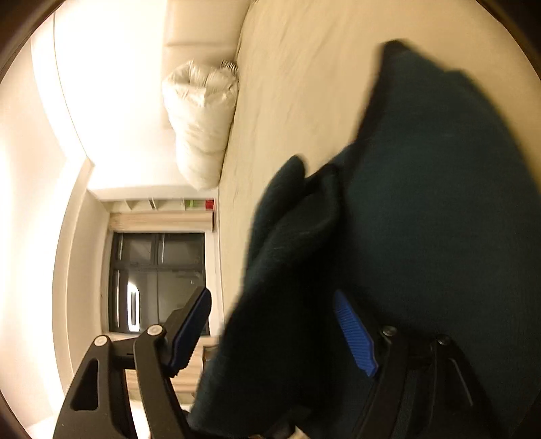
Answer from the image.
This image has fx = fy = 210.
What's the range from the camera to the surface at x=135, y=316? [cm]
Somewhere near 237.5 centimetres.
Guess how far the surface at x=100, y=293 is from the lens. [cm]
About 208.0 centimetres.
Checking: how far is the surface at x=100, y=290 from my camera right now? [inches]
It's about 82.8 inches away.
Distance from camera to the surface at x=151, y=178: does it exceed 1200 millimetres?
yep
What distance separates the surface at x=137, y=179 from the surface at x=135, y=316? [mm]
~1917 millimetres
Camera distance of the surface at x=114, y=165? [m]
The depth is 2.021 metres.
